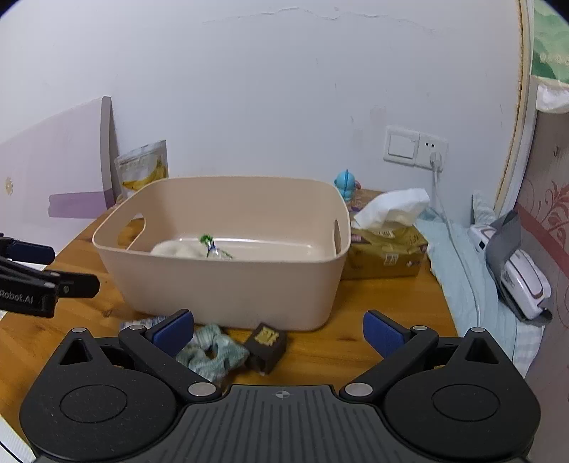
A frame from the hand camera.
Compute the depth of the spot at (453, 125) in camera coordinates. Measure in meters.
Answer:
Roughly 0.521 meters from the viewpoint.
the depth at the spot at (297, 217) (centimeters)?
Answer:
It's roughly 41.8 centimeters from the lens.
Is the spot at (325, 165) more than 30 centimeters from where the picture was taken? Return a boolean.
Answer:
True
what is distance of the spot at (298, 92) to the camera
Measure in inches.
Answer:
21.8 inches from the camera.
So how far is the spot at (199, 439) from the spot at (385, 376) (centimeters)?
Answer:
Around 4.9 centimeters, point to point.
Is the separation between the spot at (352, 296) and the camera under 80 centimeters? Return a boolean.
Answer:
True
